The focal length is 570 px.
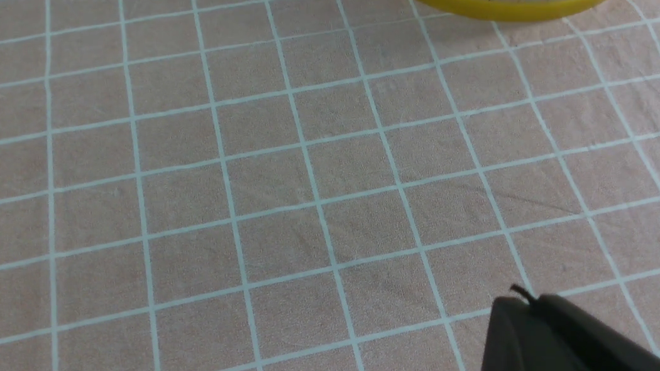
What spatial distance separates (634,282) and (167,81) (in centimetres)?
28.6

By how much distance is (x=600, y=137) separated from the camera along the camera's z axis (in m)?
0.340

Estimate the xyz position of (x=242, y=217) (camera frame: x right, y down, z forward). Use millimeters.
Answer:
(-48, 18, 308)

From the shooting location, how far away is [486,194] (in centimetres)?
32.0

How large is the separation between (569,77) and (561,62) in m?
0.012

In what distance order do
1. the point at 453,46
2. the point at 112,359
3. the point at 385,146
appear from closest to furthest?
1. the point at 112,359
2. the point at 385,146
3. the point at 453,46

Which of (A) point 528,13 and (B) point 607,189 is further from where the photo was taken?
(A) point 528,13

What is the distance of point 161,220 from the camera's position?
0.306 m

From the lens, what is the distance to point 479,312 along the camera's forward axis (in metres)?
0.288

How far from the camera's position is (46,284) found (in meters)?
0.287

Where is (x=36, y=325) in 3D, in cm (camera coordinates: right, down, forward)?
(-14.6, 7.0, 27.7)

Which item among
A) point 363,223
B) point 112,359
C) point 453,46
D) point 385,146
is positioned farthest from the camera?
point 453,46

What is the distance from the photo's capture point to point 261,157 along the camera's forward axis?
0.327 metres

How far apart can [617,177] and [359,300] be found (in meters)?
0.164

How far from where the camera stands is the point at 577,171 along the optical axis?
1.078ft

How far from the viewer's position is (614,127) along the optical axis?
1.129 ft

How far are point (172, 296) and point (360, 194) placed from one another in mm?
114

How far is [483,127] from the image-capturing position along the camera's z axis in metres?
0.341

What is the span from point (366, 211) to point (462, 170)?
62 millimetres

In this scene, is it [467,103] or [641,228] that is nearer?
[641,228]

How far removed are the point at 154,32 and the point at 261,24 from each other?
0.229 feet

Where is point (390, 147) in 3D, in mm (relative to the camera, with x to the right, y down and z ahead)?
(35, -22, 333)

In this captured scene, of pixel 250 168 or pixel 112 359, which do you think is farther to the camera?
pixel 250 168
